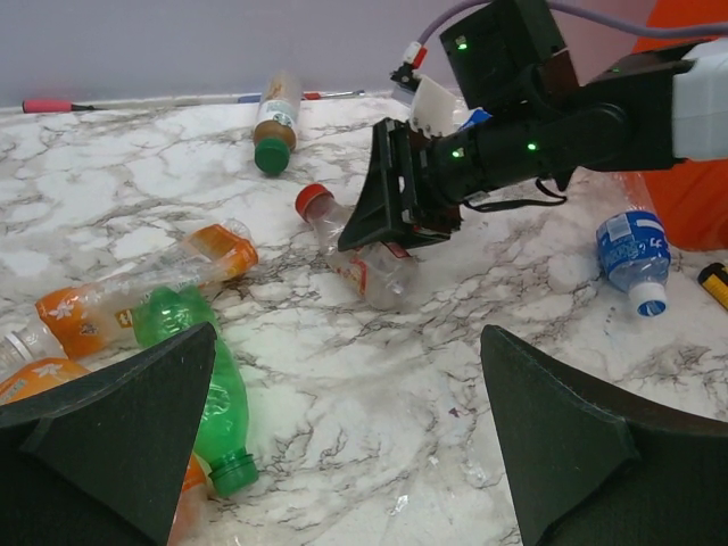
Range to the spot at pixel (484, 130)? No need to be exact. 33 cm.
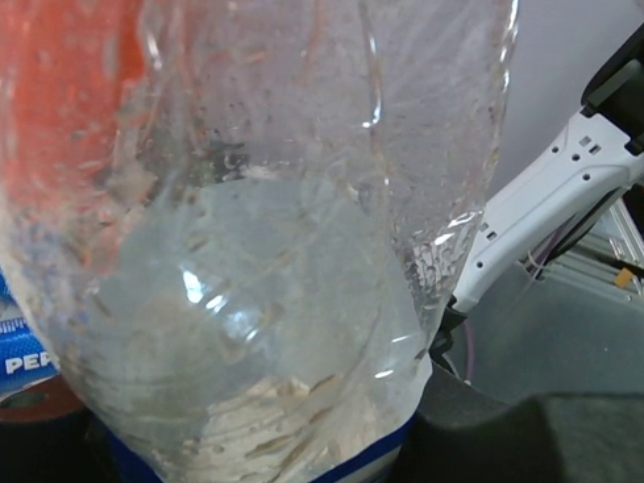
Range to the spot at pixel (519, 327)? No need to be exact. 71 cm.
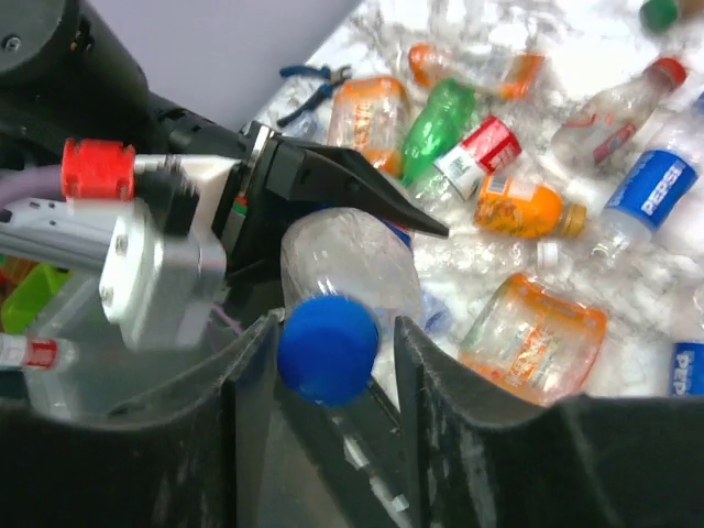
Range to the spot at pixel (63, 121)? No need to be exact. 17 cm.
